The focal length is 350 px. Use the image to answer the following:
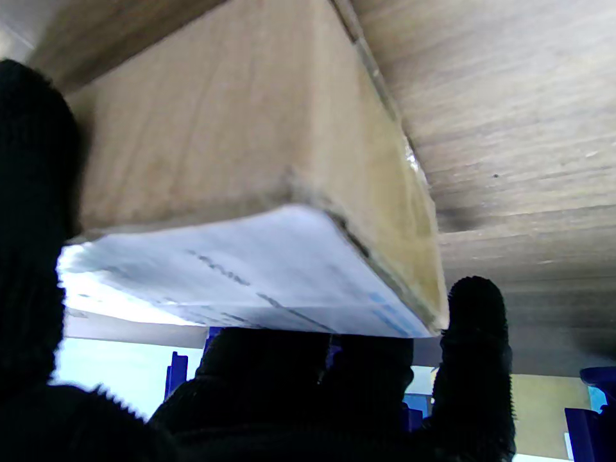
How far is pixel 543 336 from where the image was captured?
0.26 metres

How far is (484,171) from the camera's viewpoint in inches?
4.32

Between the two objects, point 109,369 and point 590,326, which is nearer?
point 590,326

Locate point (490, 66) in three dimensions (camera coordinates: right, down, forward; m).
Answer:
(0.039, -0.035, 0.079)

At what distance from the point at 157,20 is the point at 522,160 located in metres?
0.10

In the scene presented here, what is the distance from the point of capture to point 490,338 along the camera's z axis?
0.12 m

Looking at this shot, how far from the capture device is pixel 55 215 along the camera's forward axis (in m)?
0.06

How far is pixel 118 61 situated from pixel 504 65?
0.09 metres

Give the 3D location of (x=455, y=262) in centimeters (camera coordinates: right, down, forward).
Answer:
(6.7, 1.4, 16.7)

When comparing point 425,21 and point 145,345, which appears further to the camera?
point 145,345

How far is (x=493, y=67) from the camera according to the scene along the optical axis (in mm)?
79

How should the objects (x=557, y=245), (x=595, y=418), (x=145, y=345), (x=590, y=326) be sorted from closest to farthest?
1. (x=557, y=245)
2. (x=590, y=326)
3. (x=595, y=418)
4. (x=145, y=345)

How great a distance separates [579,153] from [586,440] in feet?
0.89

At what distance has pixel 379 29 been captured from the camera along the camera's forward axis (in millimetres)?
73

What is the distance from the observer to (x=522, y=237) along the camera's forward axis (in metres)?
0.14

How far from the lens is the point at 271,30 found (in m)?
0.06

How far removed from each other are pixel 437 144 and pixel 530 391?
0.49m
